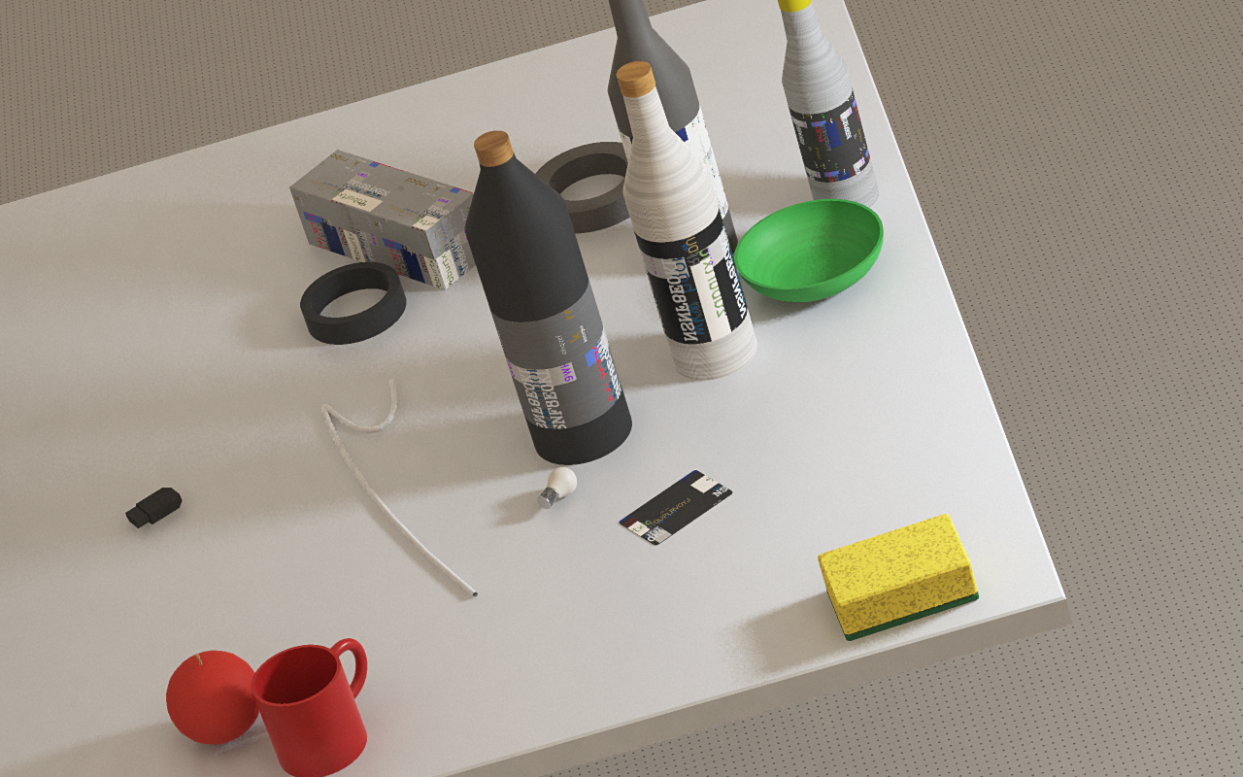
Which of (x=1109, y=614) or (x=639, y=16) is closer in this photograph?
(x=639, y=16)

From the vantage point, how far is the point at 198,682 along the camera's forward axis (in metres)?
3.615

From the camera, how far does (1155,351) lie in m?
5.271

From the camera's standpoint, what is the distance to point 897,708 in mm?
4865

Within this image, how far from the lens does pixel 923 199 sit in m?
5.647

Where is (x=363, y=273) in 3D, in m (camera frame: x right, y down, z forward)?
(-0.239, -0.107, 4.139)

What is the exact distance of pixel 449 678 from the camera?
143.75 inches

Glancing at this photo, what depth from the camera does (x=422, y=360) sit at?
4032mm

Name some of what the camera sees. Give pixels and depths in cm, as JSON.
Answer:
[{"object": "bowl", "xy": [810, 250], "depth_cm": 401.3}, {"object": "bottle", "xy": [824, 111], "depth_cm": 398.3}]

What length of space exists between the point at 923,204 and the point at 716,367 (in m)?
1.787

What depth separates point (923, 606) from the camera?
140.02 inches

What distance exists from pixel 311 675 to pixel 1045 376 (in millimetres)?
1844

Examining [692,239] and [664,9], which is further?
[664,9]

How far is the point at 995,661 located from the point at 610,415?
116.8cm

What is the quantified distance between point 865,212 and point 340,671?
72.2 centimetres

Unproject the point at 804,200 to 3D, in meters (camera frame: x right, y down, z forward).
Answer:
(0.168, -0.172, 4.089)

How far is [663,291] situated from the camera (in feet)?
12.642

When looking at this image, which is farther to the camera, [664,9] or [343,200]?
[664,9]
